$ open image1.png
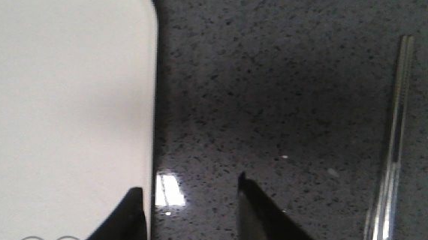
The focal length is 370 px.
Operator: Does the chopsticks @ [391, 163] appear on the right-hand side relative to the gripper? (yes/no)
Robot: yes
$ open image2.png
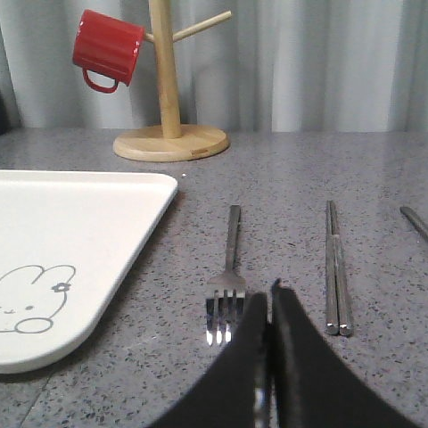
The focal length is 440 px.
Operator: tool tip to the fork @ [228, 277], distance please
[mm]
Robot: 168 mm
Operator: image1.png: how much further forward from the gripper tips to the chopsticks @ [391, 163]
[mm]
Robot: 102 mm
